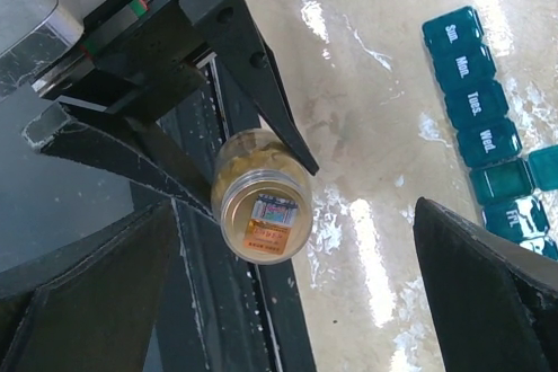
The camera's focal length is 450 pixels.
Q1. Longest side of the teal pill organizer at column 492, row 143 — how long (millimeters)?
A1. 40 mm

Q2. Tell me how wide the teal pill organizer at column 492, row 143 is. In millimeters, please.
A2. 27 mm

Q3. how far away is the teal pill organizer at column 492, row 143 from the camera in this shot
In millimeters, please.
A3. 313 mm

